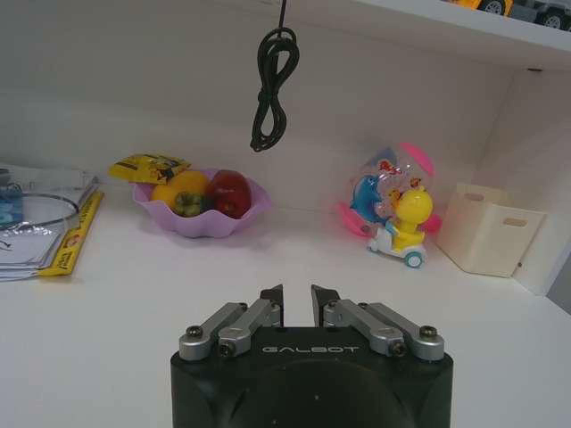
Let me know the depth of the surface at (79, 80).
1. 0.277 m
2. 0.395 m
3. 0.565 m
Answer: 3. 0.565 m
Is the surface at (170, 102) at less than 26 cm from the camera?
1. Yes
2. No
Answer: 2. No
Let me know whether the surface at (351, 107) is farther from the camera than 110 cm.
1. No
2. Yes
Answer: 1. No
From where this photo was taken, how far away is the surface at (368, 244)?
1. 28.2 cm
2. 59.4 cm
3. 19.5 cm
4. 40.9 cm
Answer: 2. 59.4 cm
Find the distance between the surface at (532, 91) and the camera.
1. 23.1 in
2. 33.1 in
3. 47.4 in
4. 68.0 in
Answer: 1. 23.1 in
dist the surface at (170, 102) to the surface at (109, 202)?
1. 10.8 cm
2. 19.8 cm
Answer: 2. 19.8 cm
